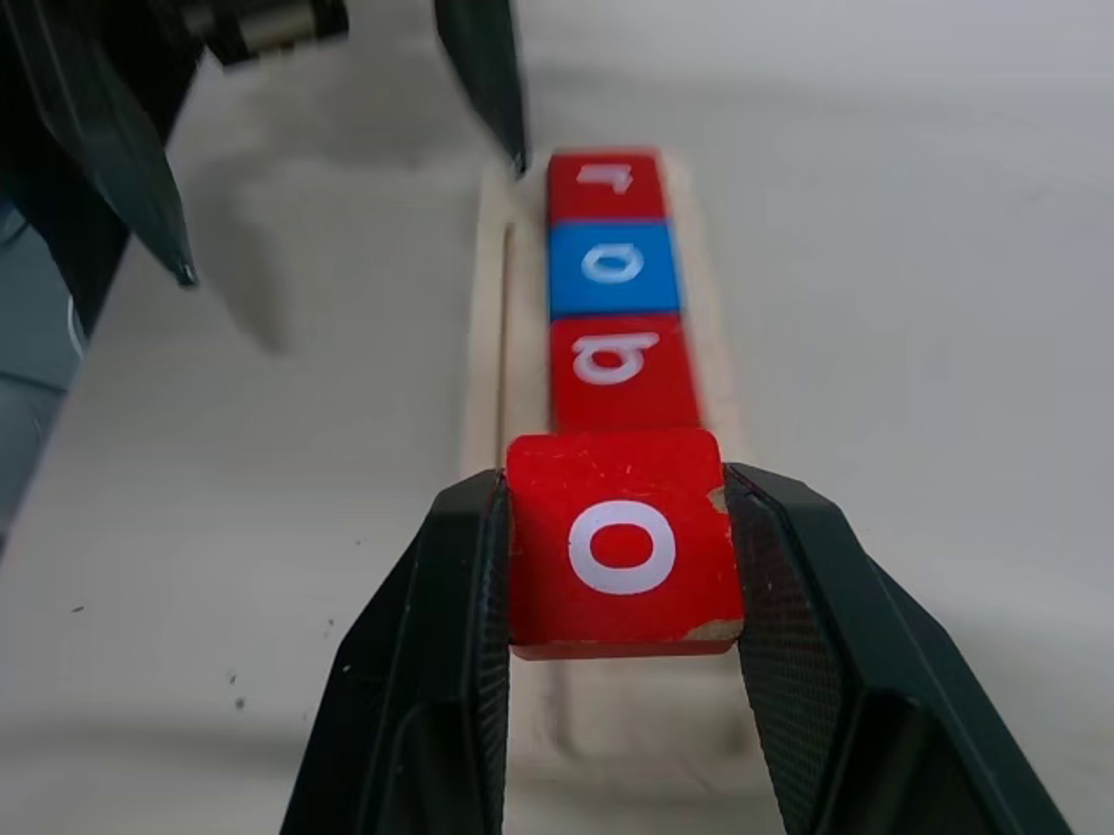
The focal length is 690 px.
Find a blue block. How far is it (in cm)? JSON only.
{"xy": [610, 268], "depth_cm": 16.8}
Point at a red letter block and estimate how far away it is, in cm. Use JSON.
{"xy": [624, 569], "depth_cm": 8.7}
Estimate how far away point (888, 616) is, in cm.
6.4
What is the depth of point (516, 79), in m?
0.151
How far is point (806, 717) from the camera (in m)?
0.068
